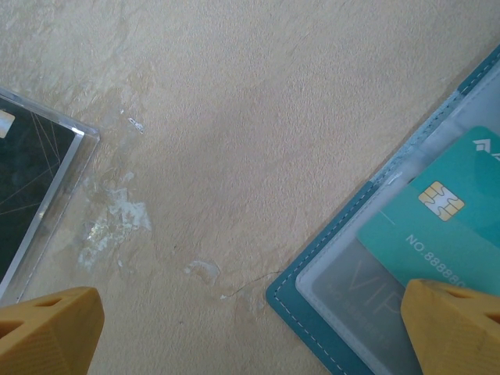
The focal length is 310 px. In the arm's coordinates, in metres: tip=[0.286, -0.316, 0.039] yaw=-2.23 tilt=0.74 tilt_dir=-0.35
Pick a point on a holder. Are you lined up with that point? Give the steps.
Holder: at (312, 305)
Going straight down, the gripper lands at: (264, 290)
Gap right in the picture ≈ 0.018 m
Gap up in the picture ≈ -0.004 m
Picture right, in the arm's axes = (cos(yaw), sin(yaw)) = (cos(-2.23), sin(-2.23)) = (-0.612, -0.790)
Picture up, in the arm's axes = (-sin(yaw), cos(yaw)) = (0.790, -0.612)
Move = gap right * picture right + gap up * picture up = 0.018 * (-0.612, -0.790) + (-0.004) * (0.790, -0.612) = (-0.014, -0.012) m
Goal = tip + move = (0.286, -0.316) + (-0.014, -0.012) = (0.272, -0.328) m
Distance to move = sqrt((-0.014)^2 + (-0.012)^2) = 0.018 m
Lined up (within 0.02 m)? 0.018 < 0.02, so yes
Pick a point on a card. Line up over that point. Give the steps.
Card: at (445, 219)
Going straight down, the gripper lands at: (264, 290)
Gap right in the picture ≈ 0.061 m
Gap up in the picture ≈ 0.024 m
Picture right, in the arm's axes = (cos(yaw), sin(yaw)) = (cos(-2.23), sin(-2.23)) = (-0.612, -0.790)
Picture up, in the arm's axes = (-sin(yaw), cos(yaw)) = (0.790, -0.612)
Move = gap right * picture right + gap up * picture up = 0.061 * (-0.612, -0.790) + 0.024 * (0.790, -0.612) = (-0.018, -0.063) m
Goal = tip + move = (0.286, -0.316) + (-0.018, -0.063) = (0.268, -0.379) m
Distance to move = sqrt((-0.018)^2 + (-0.063)^2) = 0.066 m
Already lined up (within 0.02 m)? 0.066 >= 0.02, so no
